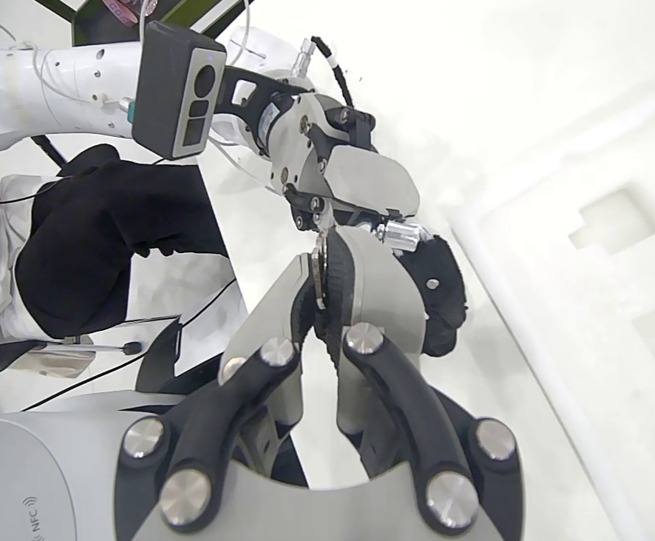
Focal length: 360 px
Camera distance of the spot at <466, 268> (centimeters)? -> 32.8 cm
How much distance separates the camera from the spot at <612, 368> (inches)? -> 9.5 in
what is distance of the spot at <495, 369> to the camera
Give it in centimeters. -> 31.0 cm
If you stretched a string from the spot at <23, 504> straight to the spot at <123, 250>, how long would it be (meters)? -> 0.469 m
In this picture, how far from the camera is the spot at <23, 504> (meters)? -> 0.273 m
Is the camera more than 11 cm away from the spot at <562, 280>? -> yes
